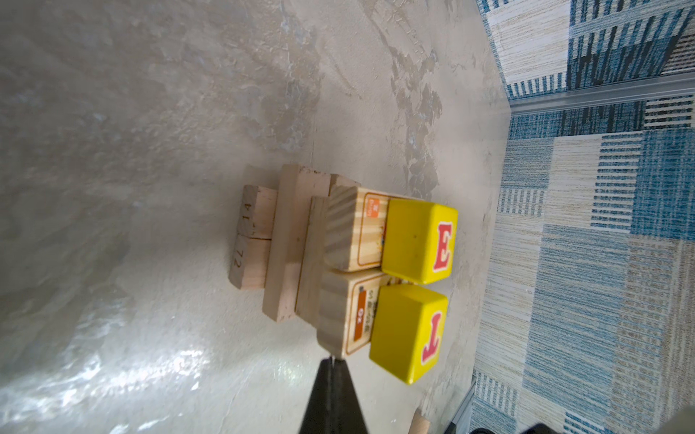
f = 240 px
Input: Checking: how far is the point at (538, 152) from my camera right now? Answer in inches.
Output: 25.8
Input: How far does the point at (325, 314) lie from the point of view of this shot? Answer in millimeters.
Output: 95
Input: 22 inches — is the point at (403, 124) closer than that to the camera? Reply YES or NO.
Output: YES
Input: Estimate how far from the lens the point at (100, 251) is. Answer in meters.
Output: 0.093
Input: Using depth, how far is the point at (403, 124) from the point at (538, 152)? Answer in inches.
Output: 25.0
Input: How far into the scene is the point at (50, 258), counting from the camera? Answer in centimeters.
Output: 8.4
